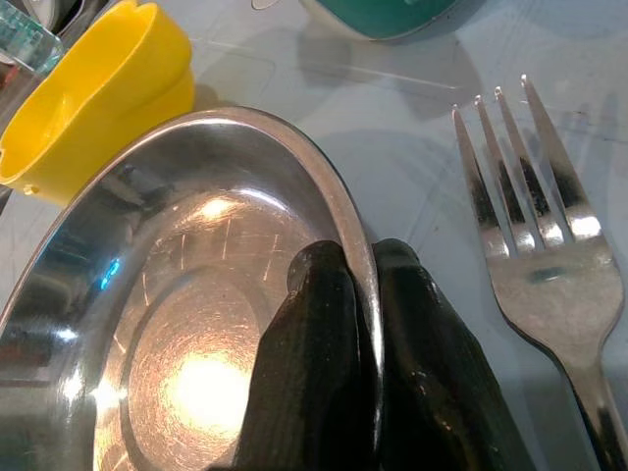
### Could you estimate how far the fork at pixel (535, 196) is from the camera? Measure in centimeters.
10.1 centimeters

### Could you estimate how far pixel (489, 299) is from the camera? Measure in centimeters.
10.3 centimeters

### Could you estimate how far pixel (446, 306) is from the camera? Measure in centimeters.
6.9 centimeters

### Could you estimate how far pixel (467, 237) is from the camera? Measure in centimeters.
11.2 centimeters

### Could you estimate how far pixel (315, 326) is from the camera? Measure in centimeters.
6.4 centimeters

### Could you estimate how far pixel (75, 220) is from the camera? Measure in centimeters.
16.4 centimeters

